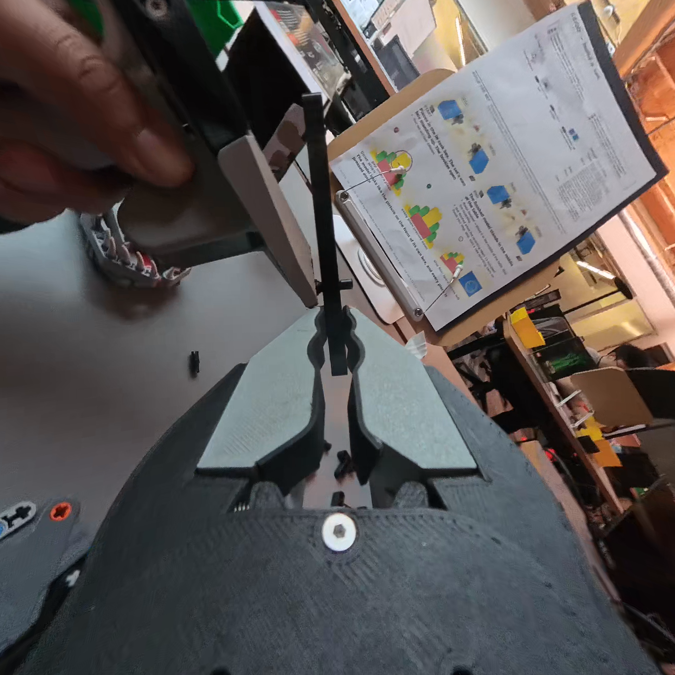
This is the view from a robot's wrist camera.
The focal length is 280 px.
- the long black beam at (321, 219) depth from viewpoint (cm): 11.8
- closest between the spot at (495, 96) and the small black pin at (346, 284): small black pin at (346, 284)
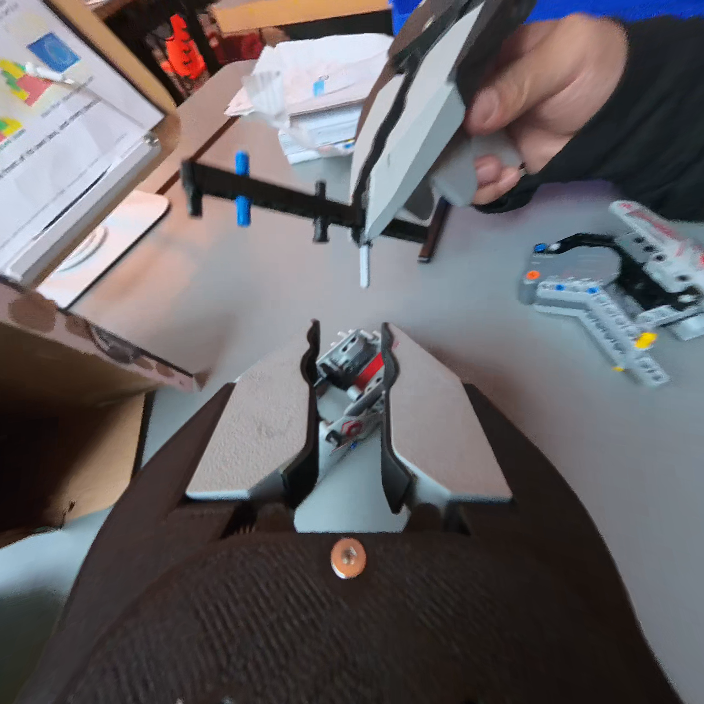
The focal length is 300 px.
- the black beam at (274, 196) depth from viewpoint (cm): 11.1
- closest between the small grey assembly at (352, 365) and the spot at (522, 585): spot at (522, 585)
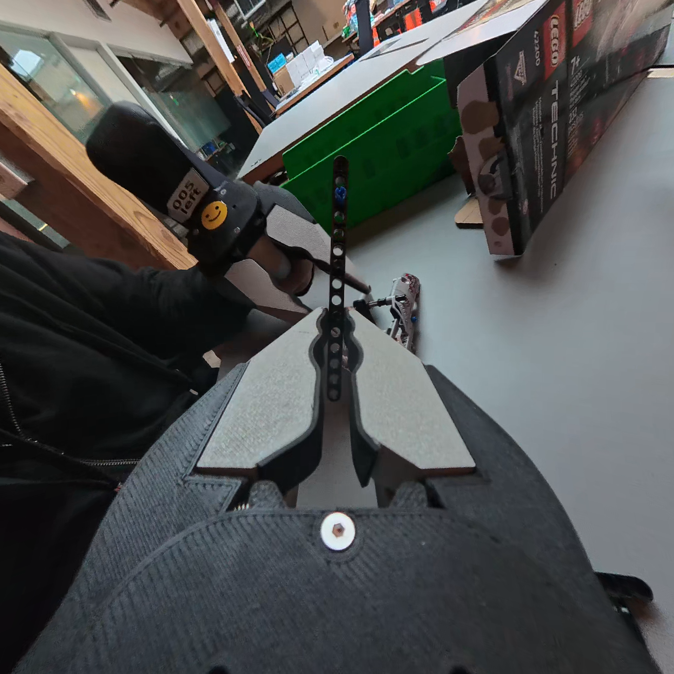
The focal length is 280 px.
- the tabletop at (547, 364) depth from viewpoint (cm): 17.8
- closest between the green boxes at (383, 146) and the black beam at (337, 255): black beam
